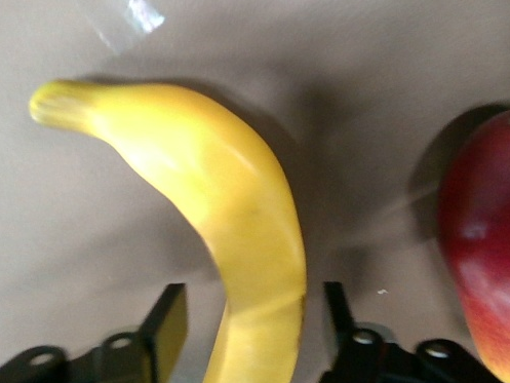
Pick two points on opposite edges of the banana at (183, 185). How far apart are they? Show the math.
True size ≈ 12.6 cm
Edge pixels: (122, 85), (294, 366)
Size in pixels = √((294 − 122)² + (366 − 85)²) = 329 px
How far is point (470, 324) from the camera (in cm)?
15.8
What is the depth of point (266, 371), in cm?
15.4
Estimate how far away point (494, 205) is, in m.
0.123
